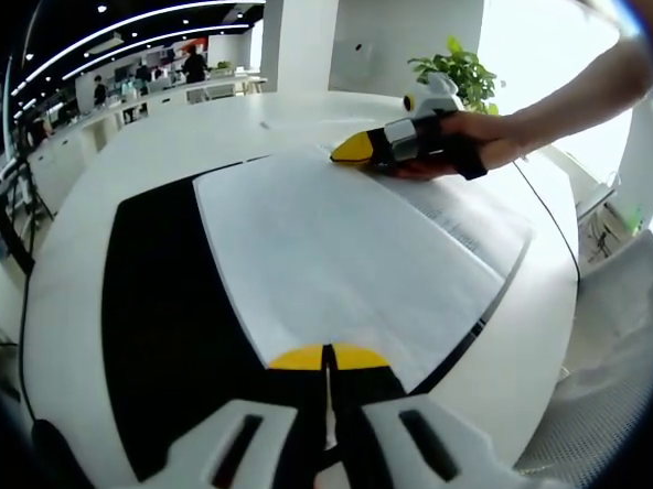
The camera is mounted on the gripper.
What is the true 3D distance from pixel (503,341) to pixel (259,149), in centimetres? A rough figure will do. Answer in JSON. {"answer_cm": 38}
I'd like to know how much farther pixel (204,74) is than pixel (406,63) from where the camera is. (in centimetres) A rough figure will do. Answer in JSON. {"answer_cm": 89}
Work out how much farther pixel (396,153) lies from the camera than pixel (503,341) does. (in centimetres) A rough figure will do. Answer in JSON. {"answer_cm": 12}
